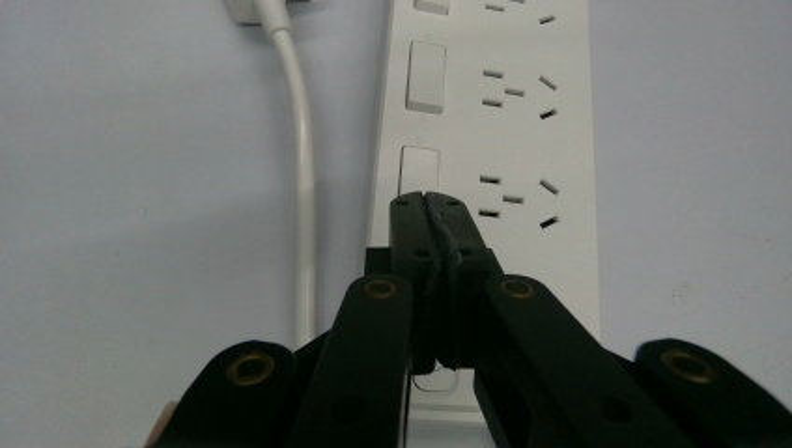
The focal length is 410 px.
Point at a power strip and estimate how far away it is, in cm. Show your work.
Location: (484, 140)
Opposite edges: (374, 168), (593, 168)
Size in the image = 593 - 374 = 219 px
True size ≈ 8.5 cm
Distance = focal length · true size / size in the image = 410 · 8.5 / 219 = 15.9 cm
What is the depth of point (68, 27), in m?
0.160
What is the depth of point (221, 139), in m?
0.160
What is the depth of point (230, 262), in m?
0.150
